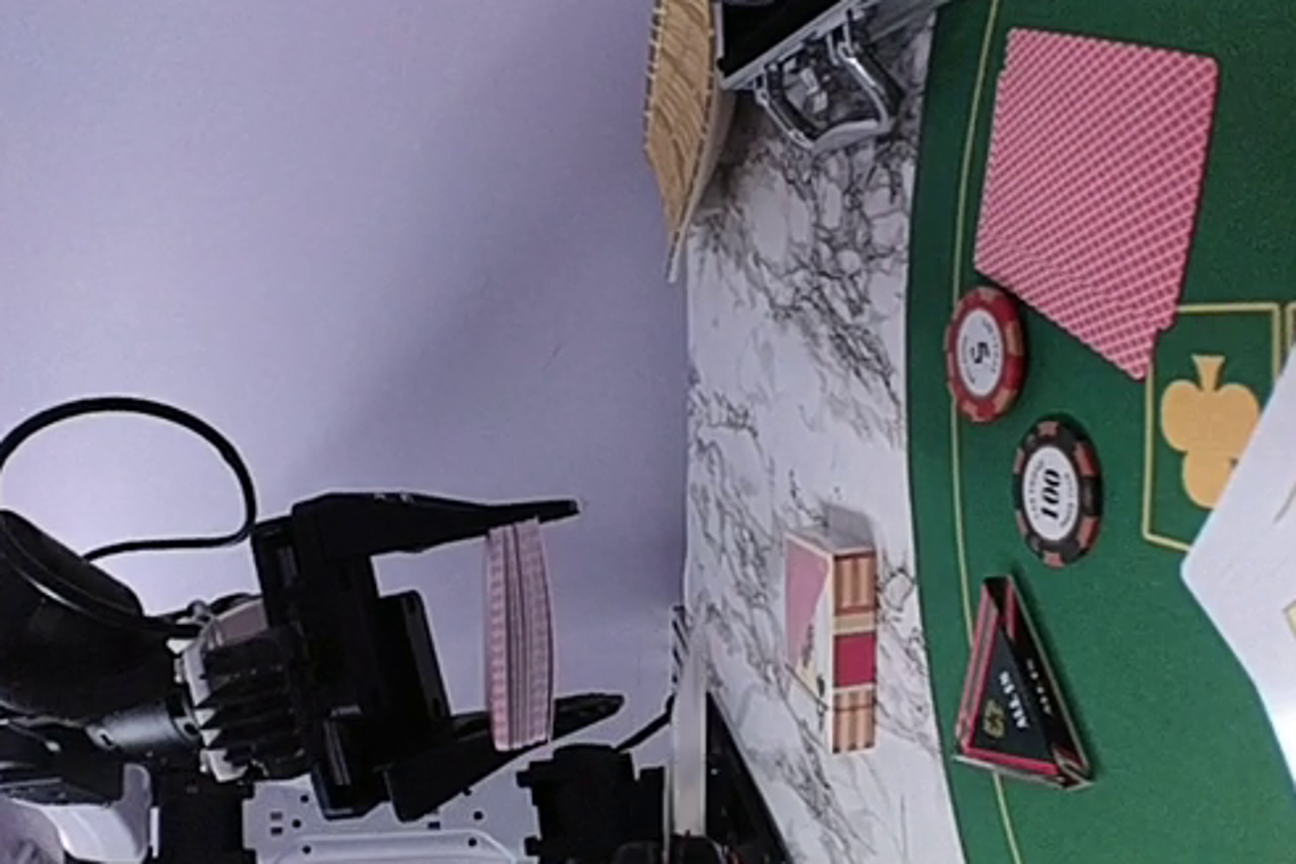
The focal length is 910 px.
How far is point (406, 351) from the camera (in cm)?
70.5
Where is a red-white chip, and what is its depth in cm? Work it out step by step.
Pixel: (986, 333)
Edge pixels: (986, 285), (986, 420)
Size in the image = 420 - 285 = 135 px
Physical size ≈ 4.0 cm
Distance = focal length × physical size / size in the image = 910 × 4.0 / 135 = 27.0 cm
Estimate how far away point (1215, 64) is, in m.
0.159
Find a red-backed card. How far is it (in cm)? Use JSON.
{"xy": [1105, 122], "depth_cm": 20.0}
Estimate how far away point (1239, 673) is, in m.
0.163
